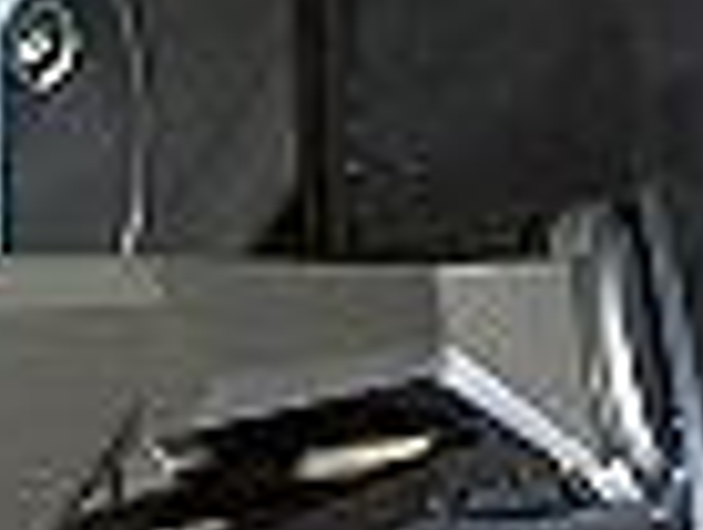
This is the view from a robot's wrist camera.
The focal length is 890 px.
depth excess of the point at (697, 341) over the point at (371, 514): 15.1 centimetres
the point at (555, 259) compared to the point at (504, 5), nearer: The point at (555, 259)
closest between the point at (483, 5) and the point at (697, 280): The point at (697, 280)
depth to the point at (606, 290): 31.9 centimetres
the point at (371, 514) → the point at (555, 259) length: 11.8 centimetres
the point at (697, 280) / the point at (697, 341) distance: 2.8 centimetres
d(the point at (504, 5), the point at (606, 290)): 22.9 centimetres
